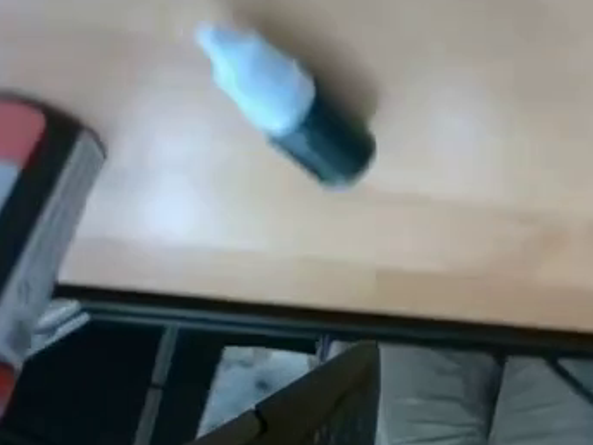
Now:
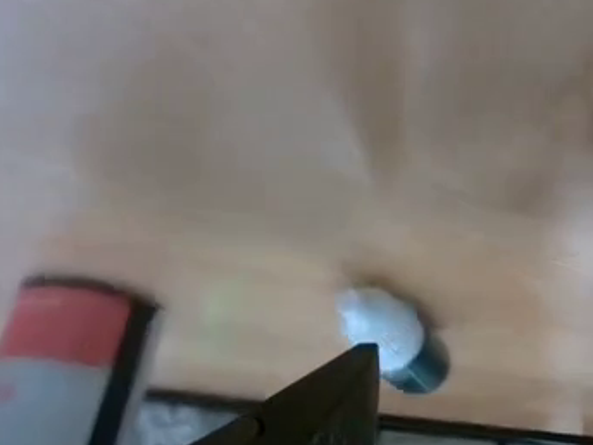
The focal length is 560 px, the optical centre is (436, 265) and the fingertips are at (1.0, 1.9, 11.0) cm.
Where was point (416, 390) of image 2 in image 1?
[325, 177]
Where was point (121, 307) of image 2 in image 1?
[38, 120]
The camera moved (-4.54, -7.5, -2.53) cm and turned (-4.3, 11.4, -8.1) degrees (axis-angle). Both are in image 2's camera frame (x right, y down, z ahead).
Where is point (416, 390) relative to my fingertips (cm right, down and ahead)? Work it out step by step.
Same point in image 1: (325, 177)
Lens distortion: small
With the camera's turn undone = (325, 177) rotated by (4.3, -11.4, 8.1) degrees = (218, 102)
Shift in y = 102 - 390 = -288 px
Pixels from centre = 102 - 265 = -163 px
Depth = (focal length * move down - pixels from centre * move ahead) / shift = (560 * (-7.5) - (-163) * (-2.53)) / (-288) = (-4200 - 412.39) / (-288) = -4612.39 / (-288) = 16.0 cm
Right of the camera = (x - centre x) * depth / focal length = (416 - 436) * 16.0 / 560 = -0.6 cm
Down from the camera = (y - centre y) * depth / focal length = (390 - 265) * 16.0 / 560 = 3.6 cm
From the fingertips = (right, down, depth) - fingertips = (-0.6, 3.6, 16.0) - (1.0, 1.9, 11.0) = (-1.6, 1.7, 5.0) cm
Would closing now pinch that exact spot? no
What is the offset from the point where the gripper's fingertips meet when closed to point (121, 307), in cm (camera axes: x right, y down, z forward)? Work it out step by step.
Same point in image 1: (38, 120)
Lens distortion: small
With the camera's turn undone = (38, 120) rotated by (4.3, -11.4, 8.1) degrees = (-141, -35)
Shift in y = -35 - 307 = -342 px
Pixels from centre = -35 - 265 = -300 px
Depth = (focal length * move down - pixels from centre * move ahead) / shift = (560 * (-7.5) - (-300) * (-2.53)) / (-342) = (-4200 - 759) / (-342) = -4959 / (-342) = 14.5 cm
Right of the camera = (x - centre x) * depth / focal length = (121 - 436) * 14.5 / 560 = -8.2 cm
Down from the camera = (y - centre y) * depth / focal length = (307 - 265) * 14.5 / 560 = 1.1 cm
From the fingertips = (right, down, depth) - fingertips = (-8.2, 1.1, 14.5) - (1.0, 1.9, 11.0) = (-9.2, -0.8, 3.5) cm
Would closing now pinch that exact spot? no
